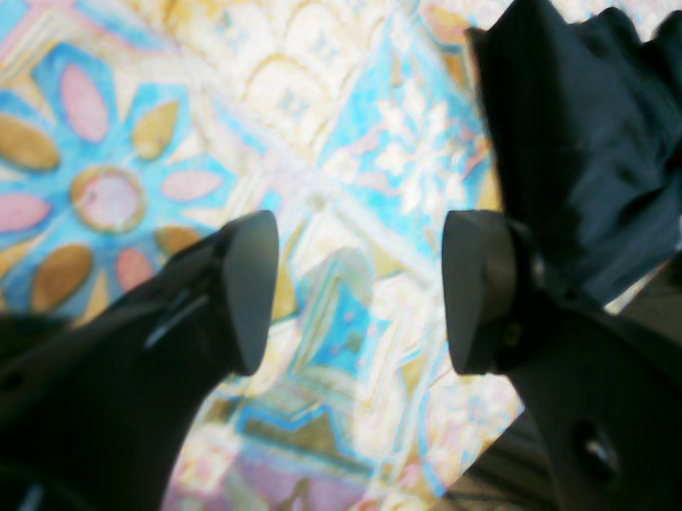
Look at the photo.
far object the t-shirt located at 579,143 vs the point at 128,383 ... The t-shirt located at 579,143.
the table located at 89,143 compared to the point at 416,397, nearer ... The table located at 89,143.
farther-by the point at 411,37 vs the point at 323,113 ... 2.9 cm.
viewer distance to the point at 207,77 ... 12.0 cm.
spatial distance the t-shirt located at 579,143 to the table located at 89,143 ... 20.7 cm.
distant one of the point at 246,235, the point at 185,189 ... The point at 185,189.
